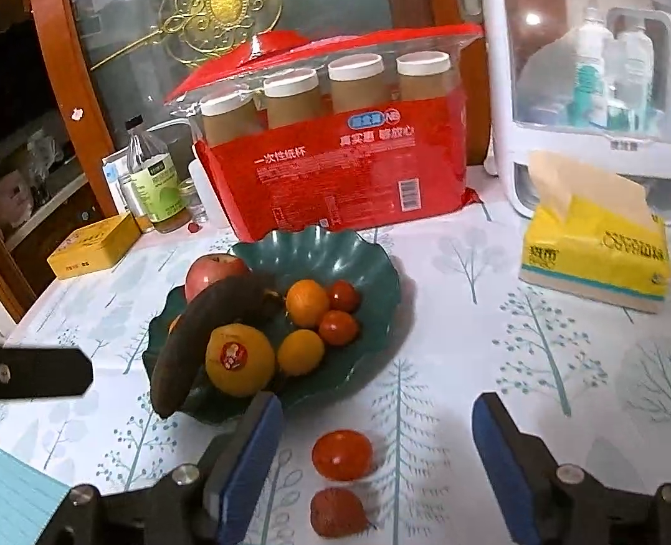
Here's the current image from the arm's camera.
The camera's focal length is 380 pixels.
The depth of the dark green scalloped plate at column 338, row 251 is 0.393m.
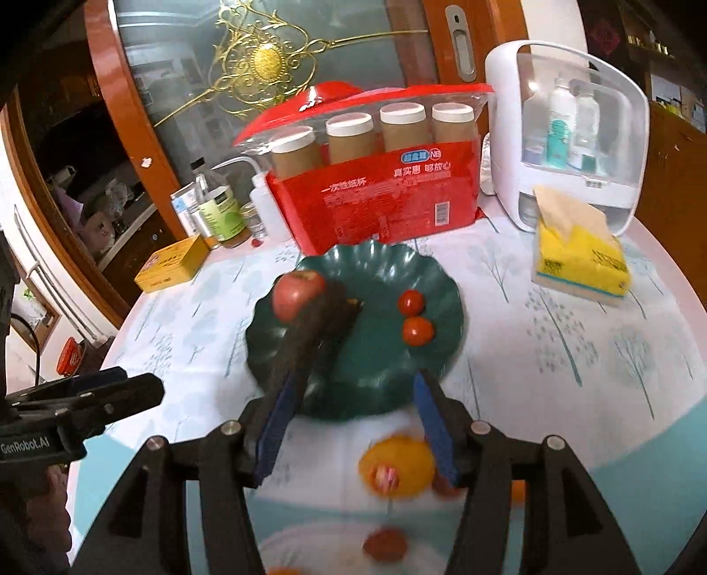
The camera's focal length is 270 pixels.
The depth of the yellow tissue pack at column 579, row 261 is 0.225m.
